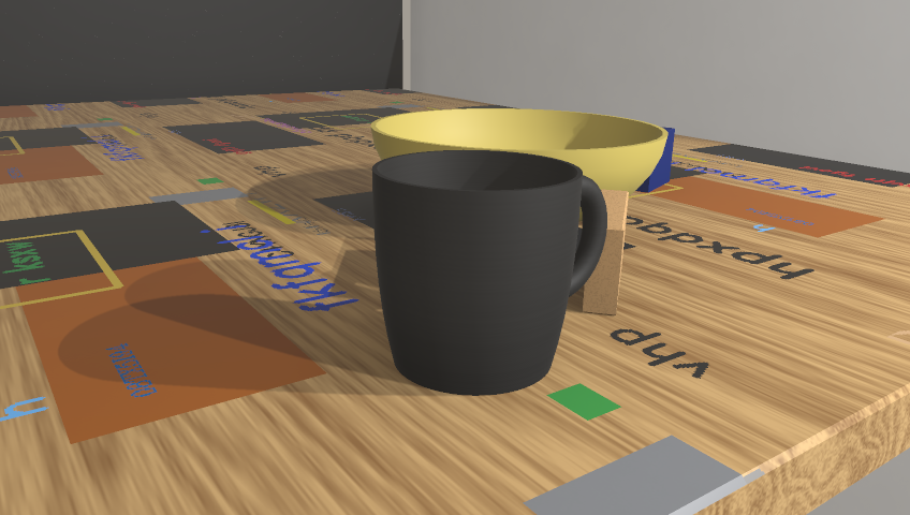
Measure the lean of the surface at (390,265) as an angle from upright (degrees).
3
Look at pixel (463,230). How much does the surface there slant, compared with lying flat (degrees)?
89
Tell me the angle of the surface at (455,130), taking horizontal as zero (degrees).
68
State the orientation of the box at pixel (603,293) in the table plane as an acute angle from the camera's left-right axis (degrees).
76
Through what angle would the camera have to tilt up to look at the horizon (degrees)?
18
